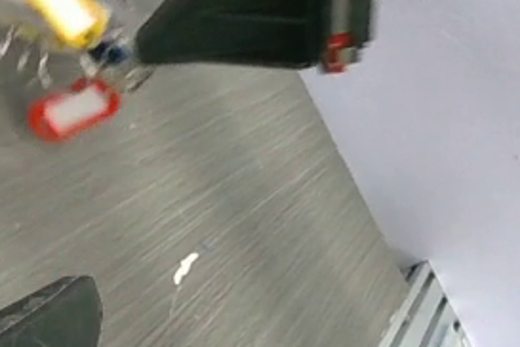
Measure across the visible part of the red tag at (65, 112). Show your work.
Physical size ≈ 4.7 cm
Endpoints: (30, 129), (115, 90)
Apparent size = √((115 - 30)² + (129 - 90)²) = 94 px
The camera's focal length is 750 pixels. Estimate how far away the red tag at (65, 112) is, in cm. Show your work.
Distance = focal length × physical size / apparent size = 750 × 4.7 / 94 = 37.5 cm
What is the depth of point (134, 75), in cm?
36.0
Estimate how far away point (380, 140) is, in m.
0.748
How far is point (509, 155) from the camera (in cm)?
71.3
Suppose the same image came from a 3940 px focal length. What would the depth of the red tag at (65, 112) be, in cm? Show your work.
Distance = focal length × physical size / apparent size = 3940 × 4.7 / 94 = 197.0 cm
